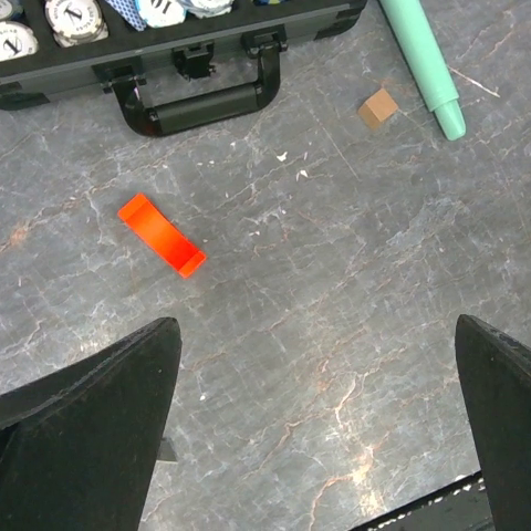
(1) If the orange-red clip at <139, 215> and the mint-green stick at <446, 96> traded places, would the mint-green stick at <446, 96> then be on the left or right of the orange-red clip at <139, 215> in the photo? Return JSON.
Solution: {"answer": "left"}
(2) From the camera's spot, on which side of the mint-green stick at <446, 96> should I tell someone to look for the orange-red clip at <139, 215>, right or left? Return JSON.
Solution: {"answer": "left"}
